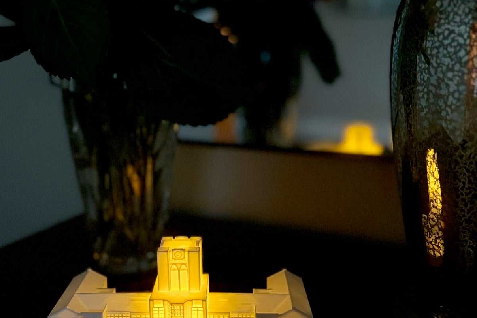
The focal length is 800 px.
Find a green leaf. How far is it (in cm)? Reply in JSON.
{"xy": [184, 70], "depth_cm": 58.6}
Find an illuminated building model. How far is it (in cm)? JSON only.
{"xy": [183, 314], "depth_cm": 55.6}
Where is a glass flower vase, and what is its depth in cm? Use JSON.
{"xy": [121, 177], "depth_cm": 65.6}
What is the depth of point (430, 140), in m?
0.541
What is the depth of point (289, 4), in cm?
73.7
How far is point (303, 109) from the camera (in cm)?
76.2
